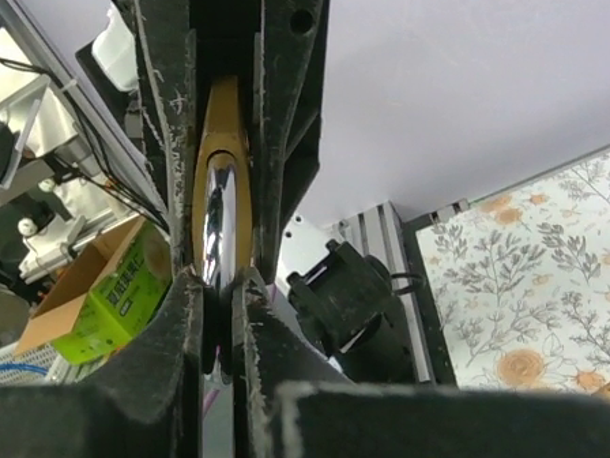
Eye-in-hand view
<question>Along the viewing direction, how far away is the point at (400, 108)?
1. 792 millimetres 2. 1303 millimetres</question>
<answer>1. 792 millimetres</answer>
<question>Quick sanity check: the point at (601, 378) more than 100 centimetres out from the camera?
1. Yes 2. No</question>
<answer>2. No</answer>
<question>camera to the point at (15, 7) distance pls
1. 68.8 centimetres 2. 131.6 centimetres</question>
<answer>1. 68.8 centimetres</answer>
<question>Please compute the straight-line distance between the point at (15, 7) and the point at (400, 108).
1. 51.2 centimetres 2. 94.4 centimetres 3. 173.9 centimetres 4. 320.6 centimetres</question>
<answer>1. 51.2 centimetres</answer>
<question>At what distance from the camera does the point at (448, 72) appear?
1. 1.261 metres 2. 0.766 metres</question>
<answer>2. 0.766 metres</answer>
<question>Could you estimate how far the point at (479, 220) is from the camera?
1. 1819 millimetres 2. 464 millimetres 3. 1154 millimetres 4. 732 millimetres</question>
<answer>4. 732 millimetres</answer>
